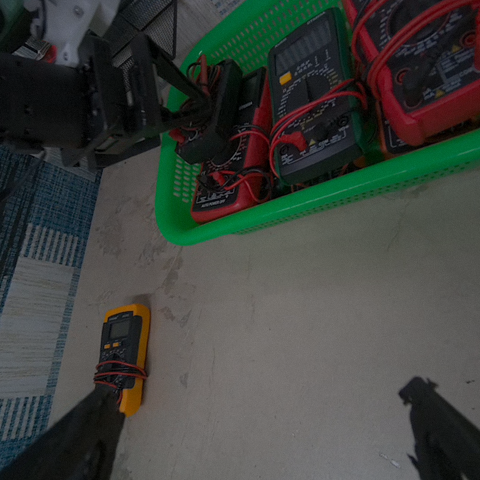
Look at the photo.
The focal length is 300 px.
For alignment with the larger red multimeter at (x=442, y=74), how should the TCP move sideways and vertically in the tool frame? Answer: right: 11.5 cm, then up: 8.6 cm
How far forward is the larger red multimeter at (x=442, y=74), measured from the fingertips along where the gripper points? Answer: 15.6 cm
